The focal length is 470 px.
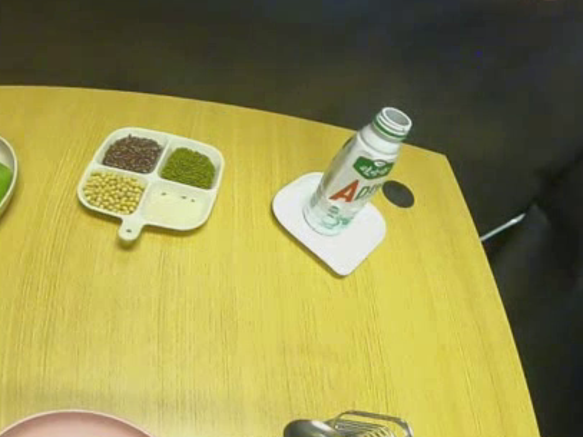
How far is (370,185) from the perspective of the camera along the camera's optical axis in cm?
55.2

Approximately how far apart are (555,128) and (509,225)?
28.0cm

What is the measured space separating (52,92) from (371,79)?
1.674 ft

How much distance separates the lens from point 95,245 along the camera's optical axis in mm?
488

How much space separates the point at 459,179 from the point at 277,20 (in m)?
0.520

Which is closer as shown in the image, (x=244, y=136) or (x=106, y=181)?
(x=106, y=181)

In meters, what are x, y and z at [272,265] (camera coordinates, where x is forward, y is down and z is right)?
(0.546, 0.063, -0.022)

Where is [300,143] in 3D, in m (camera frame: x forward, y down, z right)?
(0.745, -0.138, 0.012)

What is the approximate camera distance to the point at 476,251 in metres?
0.710

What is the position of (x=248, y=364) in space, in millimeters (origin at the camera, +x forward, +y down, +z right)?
(444, 164, -45)

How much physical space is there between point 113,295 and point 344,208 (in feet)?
0.970

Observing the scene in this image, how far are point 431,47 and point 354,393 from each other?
2.010 feet

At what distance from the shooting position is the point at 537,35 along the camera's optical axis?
2.167 ft

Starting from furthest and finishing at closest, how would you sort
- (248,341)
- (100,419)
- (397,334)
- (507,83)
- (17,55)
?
(507,83) → (17,55) → (397,334) → (248,341) → (100,419)

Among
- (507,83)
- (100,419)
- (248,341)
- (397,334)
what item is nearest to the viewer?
(100,419)

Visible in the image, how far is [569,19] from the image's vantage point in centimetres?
62.3

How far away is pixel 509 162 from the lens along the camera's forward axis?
884 millimetres

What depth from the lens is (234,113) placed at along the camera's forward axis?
29.53 inches

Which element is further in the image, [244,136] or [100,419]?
[244,136]

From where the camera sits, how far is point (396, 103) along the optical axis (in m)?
0.797

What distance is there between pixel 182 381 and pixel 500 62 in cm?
73.6

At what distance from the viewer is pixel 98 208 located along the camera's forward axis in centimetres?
50.3

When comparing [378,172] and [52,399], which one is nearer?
[52,399]
